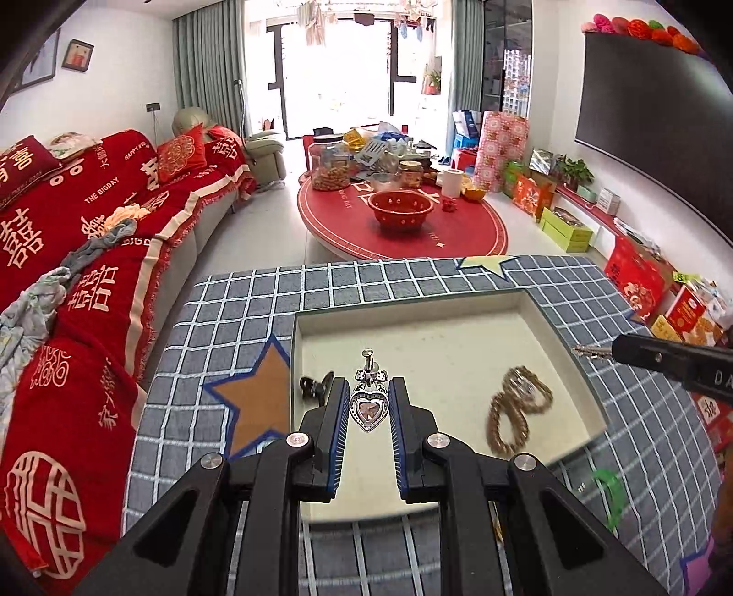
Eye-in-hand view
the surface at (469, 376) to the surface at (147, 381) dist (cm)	104.8
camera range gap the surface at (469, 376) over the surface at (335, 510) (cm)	9.1
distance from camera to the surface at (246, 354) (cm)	29.9
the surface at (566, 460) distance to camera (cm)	19.8
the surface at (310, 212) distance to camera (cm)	85.3
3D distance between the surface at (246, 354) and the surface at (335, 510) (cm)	19.4
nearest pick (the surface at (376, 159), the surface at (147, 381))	surface at (147, 381)
